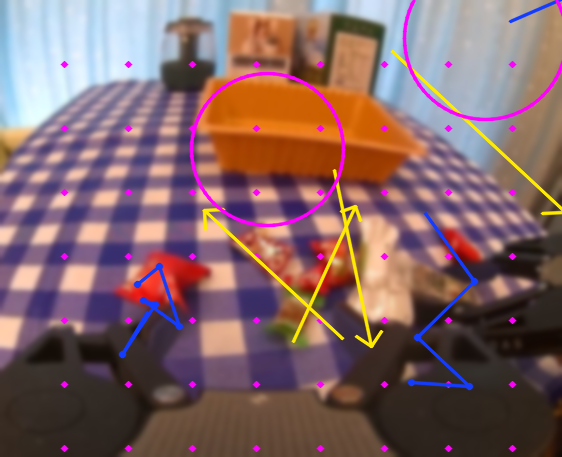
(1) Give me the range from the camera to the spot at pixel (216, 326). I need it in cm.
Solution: Depth: 19.6 centimeters.
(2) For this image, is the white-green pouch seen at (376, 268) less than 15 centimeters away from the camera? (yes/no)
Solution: no
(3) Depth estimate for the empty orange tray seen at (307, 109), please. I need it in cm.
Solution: Approximately 47.4 centimeters.
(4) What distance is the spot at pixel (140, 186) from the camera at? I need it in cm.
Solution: Roughly 30.5 centimeters from the viewpoint.
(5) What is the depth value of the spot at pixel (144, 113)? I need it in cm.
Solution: Looks like 46.7 centimeters.
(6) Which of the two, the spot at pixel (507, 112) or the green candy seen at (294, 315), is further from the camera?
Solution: I'd go with the spot at pixel (507, 112).
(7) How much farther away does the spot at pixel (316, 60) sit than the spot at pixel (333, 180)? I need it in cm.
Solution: My estimate is 16.3 centimeters.
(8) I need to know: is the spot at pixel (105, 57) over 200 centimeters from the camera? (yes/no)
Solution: no
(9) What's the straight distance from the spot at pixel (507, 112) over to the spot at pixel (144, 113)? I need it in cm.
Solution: Around 120.6 centimeters.
